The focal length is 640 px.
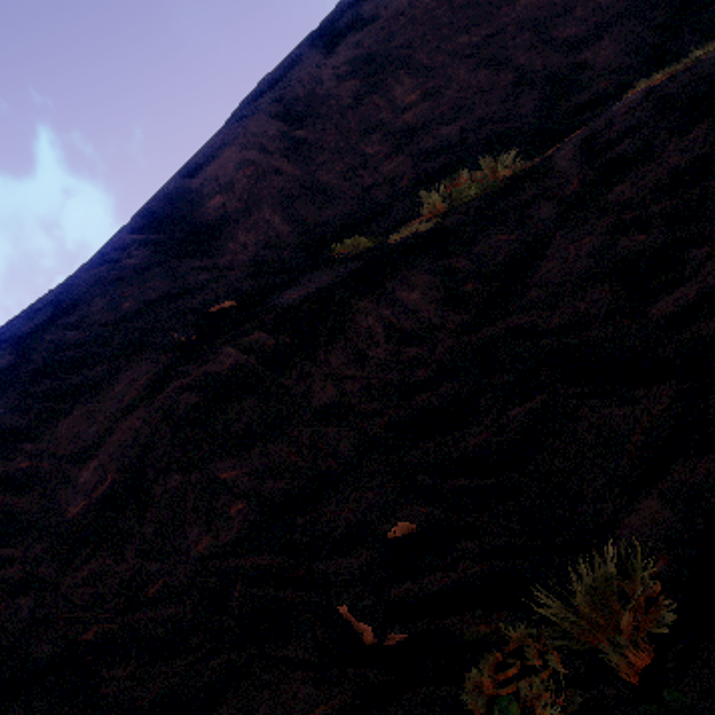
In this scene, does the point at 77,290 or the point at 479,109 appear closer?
the point at 77,290

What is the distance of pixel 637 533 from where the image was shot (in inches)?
162

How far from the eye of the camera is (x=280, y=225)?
10.2 m

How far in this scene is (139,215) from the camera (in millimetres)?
10737

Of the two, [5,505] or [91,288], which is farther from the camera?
[91,288]

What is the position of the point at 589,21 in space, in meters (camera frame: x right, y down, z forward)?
(3.43, -4.97, 10.77)

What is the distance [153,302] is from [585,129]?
5783 millimetres

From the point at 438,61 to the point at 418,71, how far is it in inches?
13.8

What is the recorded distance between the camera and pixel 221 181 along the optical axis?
1088 centimetres

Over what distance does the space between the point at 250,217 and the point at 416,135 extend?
297 cm

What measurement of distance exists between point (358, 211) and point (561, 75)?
359 centimetres

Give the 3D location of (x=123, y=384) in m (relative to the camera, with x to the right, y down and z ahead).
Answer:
(-2.70, 0.33, 7.20)

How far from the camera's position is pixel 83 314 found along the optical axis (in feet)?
29.6

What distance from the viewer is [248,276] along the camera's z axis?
9088 millimetres

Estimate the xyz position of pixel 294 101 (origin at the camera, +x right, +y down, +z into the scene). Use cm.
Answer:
(-116, -434, 1179)

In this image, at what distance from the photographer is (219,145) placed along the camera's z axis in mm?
11443

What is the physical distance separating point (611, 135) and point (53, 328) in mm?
7414

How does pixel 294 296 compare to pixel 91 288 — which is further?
pixel 91 288

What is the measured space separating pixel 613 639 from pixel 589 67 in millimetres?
9161

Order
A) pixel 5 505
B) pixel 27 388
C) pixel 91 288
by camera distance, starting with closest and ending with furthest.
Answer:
pixel 5 505, pixel 27 388, pixel 91 288

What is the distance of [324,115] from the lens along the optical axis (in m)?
11.6

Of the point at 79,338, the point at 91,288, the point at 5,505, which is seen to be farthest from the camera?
the point at 91,288

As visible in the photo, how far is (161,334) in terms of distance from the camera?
8.04 m
